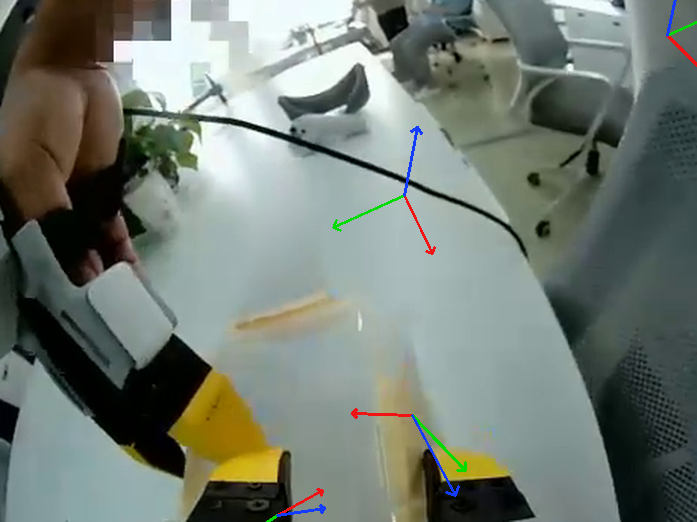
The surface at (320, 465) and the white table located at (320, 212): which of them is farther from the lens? The white table located at (320, 212)
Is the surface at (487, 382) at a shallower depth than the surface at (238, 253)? Yes
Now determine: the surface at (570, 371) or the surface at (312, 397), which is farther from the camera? The surface at (312, 397)
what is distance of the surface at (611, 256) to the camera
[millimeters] 149 mm
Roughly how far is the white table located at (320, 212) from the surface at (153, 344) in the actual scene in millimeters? 298 mm
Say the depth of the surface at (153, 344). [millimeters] 87 mm
